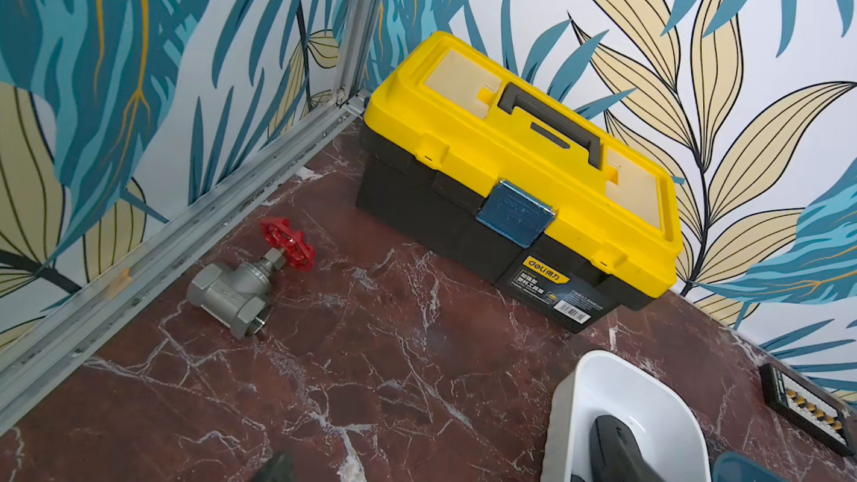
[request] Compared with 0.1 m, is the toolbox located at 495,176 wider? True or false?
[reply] True
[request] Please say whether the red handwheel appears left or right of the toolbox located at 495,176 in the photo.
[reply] Left
